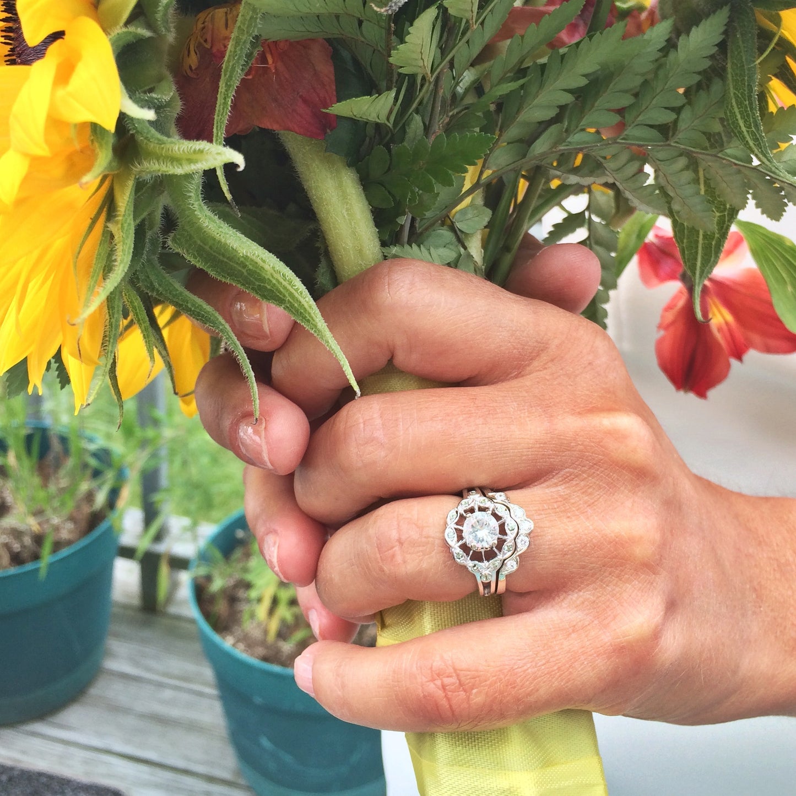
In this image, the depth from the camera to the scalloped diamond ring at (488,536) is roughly 236 millimetres.
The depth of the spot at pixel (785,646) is 283 millimetres.
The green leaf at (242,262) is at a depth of 207 millimetres.
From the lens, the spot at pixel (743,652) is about 273 millimetres away.
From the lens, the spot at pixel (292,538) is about 285 millimetres away.
